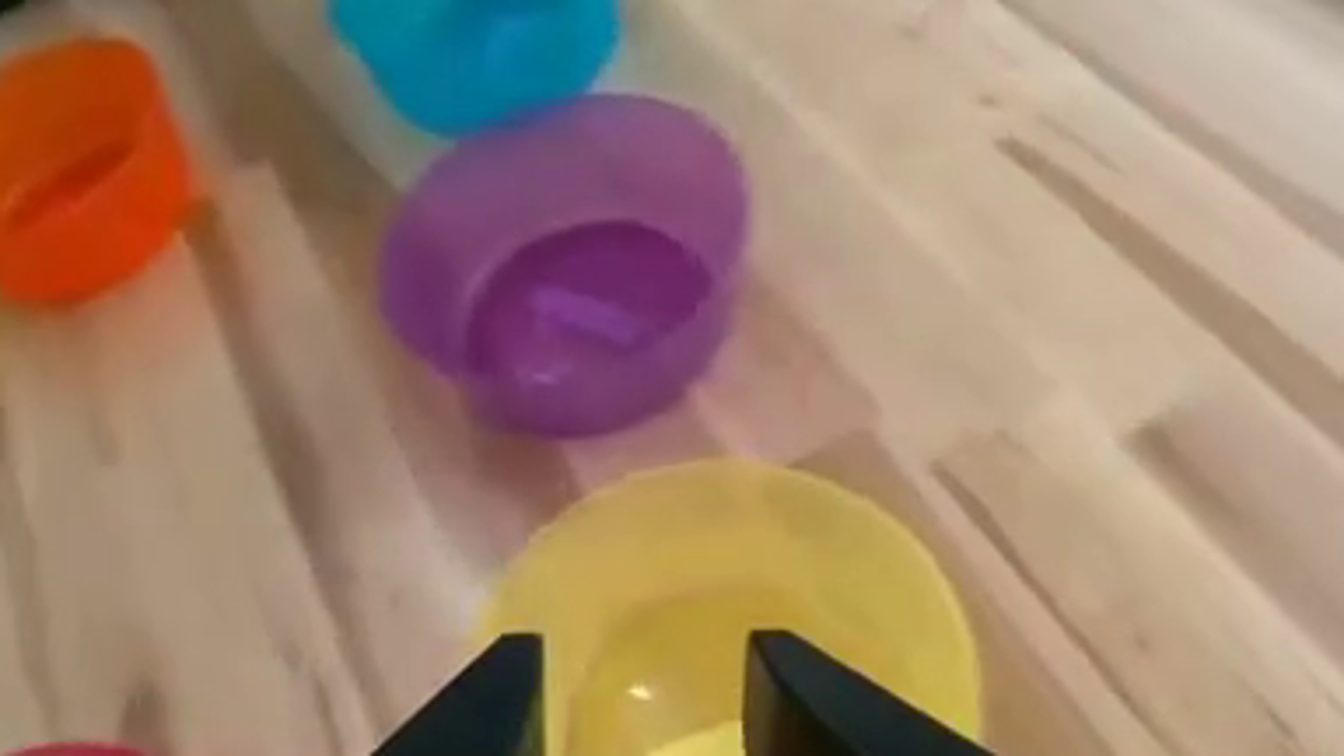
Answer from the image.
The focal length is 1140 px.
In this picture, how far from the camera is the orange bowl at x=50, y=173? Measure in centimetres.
approx. 50.2 cm
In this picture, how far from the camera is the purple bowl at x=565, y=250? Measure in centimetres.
approx. 39.8 cm
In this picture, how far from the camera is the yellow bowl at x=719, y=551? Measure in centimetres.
approx. 31.8 cm
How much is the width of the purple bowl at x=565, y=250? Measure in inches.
approx. 4.7 in
